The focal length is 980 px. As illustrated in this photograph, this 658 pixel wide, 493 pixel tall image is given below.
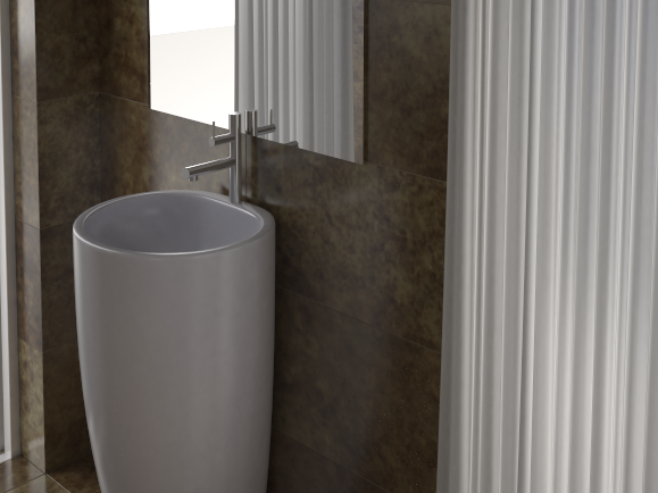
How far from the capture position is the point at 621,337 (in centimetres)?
181

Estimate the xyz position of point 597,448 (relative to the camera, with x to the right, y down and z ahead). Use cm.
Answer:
(46, 33, 189)

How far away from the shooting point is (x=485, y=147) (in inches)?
74.4

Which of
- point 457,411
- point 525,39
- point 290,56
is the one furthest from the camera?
point 290,56

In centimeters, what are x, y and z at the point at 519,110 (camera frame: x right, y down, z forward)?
(35, -24, 180)

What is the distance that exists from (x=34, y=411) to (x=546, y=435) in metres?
1.62

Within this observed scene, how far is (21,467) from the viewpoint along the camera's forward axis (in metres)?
3.06

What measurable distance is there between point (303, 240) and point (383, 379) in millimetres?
344

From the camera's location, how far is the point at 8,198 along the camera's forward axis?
9.32 ft

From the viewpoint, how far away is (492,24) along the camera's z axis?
5.83ft

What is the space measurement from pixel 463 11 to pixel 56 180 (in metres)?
1.42

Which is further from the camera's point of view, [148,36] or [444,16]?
[148,36]

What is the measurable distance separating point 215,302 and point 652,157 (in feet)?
3.11

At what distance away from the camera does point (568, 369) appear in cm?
192

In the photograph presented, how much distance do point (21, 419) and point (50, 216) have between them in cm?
65

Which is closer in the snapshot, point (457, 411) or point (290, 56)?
point (457, 411)

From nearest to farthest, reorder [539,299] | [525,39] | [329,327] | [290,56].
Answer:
[525,39]
[539,299]
[290,56]
[329,327]

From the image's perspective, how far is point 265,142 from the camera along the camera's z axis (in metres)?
2.35

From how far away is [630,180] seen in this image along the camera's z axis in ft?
5.63

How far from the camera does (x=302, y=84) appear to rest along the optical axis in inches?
86.9

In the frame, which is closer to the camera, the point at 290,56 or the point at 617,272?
the point at 617,272

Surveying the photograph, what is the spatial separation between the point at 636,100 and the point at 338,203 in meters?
0.78

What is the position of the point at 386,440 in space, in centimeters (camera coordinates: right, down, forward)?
(12, 40, 231)
